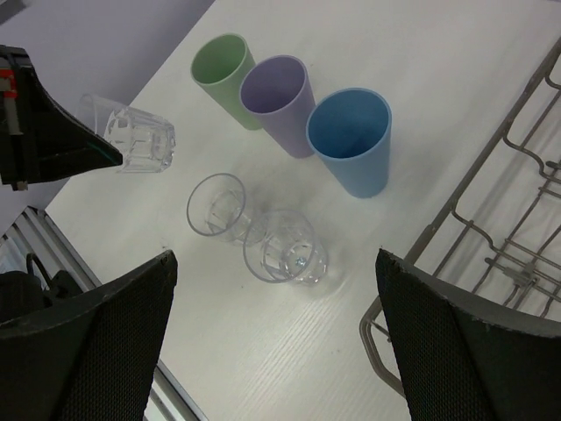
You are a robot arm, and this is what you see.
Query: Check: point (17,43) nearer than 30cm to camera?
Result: No.
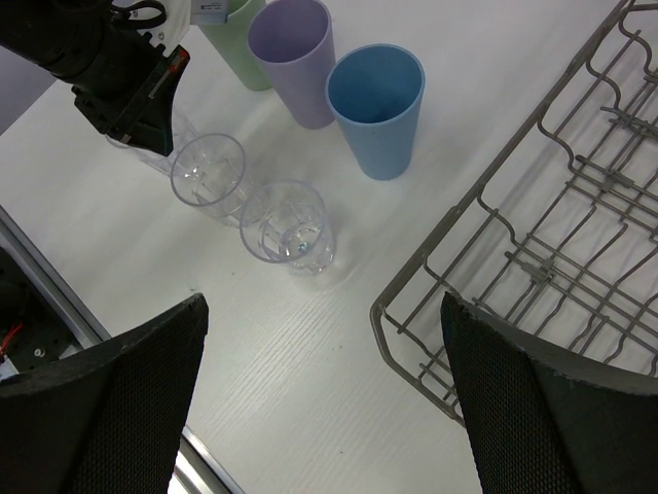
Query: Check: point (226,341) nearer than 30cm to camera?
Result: No.
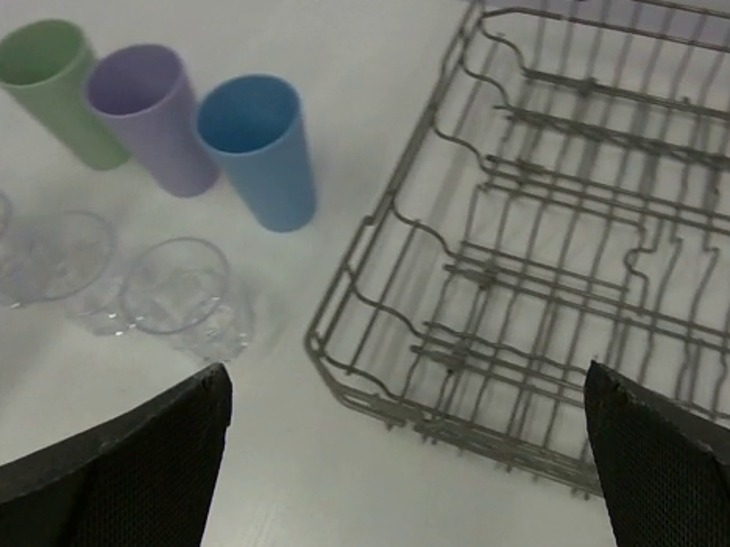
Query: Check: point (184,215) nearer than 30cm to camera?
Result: No.
